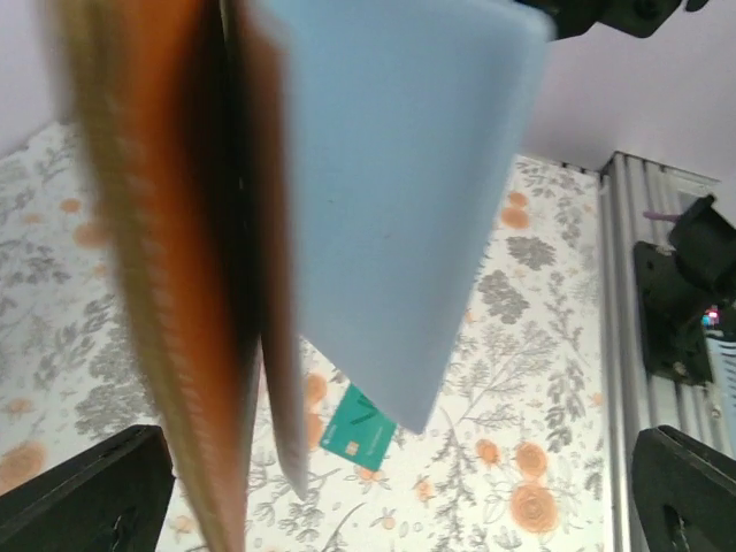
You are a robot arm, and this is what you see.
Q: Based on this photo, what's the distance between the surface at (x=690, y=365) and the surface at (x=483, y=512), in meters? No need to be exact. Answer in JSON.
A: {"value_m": 0.28}
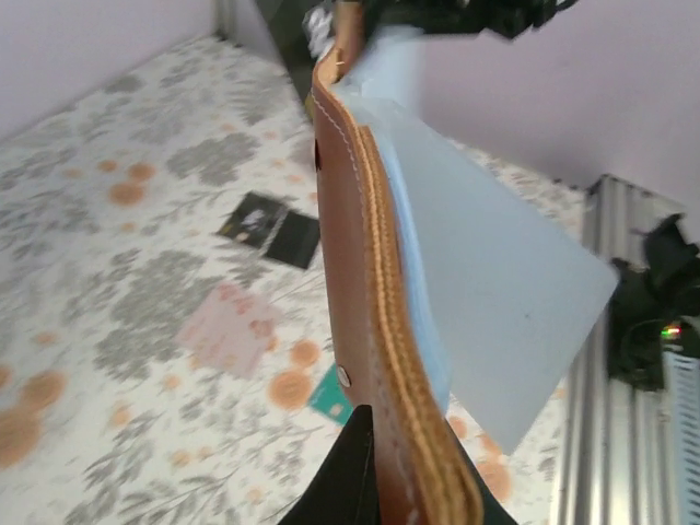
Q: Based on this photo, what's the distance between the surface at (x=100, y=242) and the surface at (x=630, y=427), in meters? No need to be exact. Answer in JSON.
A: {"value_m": 0.60}
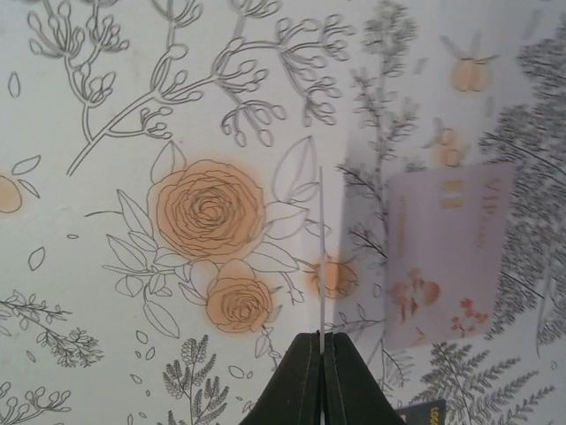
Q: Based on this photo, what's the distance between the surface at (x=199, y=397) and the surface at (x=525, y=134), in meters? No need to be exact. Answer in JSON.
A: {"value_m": 0.18}
